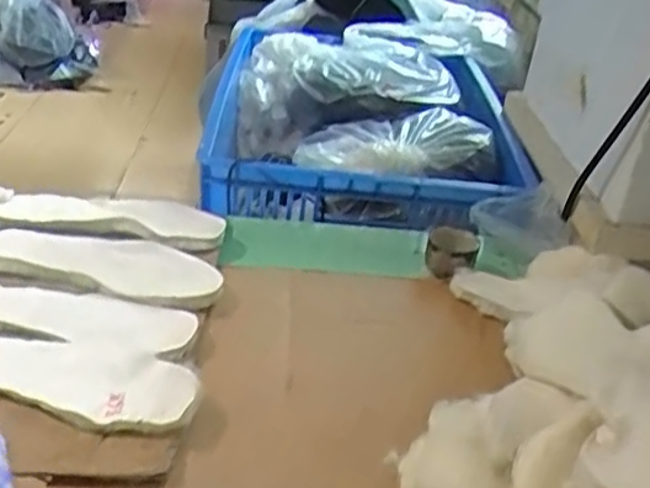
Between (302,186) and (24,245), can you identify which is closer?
(24,245)

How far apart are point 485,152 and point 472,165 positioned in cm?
4.7

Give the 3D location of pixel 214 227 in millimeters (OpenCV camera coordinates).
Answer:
(-134, -20, 912)

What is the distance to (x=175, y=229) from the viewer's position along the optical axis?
0.897 meters

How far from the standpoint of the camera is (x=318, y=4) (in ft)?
5.677

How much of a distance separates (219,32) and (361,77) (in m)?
0.725

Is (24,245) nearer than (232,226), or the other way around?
(24,245)

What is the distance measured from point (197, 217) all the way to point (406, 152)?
0.324 metres

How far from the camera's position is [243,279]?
33.78 inches

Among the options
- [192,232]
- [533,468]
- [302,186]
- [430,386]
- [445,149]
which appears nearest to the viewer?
[533,468]

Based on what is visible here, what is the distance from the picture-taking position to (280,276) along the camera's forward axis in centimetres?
86.5

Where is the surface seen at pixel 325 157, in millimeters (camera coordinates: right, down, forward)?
(1, -125, 1083)

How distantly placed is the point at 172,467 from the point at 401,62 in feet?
3.250

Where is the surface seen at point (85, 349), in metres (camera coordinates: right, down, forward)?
(-0.224, 0.099, 0.705)

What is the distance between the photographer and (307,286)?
0.867m

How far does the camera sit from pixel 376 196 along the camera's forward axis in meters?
1.009

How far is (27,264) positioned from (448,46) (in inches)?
39.24

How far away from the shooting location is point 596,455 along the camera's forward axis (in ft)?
1.759

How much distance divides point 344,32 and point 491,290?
784 millimetres

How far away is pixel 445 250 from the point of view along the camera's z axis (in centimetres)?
91.2

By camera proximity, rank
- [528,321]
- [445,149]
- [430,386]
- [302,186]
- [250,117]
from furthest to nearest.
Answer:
[250,117] → [445,149] → [302,186] → [528,321] → [430,386]

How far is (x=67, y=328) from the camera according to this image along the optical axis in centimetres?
73.8

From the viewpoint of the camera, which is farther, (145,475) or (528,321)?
(528,321)
